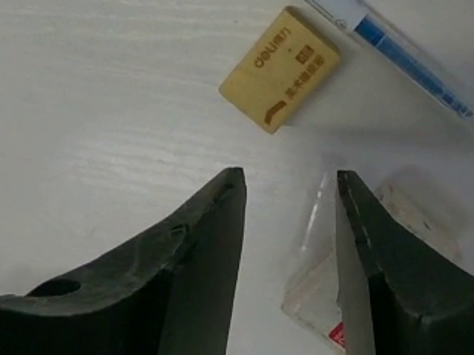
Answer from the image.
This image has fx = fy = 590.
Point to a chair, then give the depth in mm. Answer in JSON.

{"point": null, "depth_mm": null}

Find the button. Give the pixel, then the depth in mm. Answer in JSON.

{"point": null, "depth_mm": null}

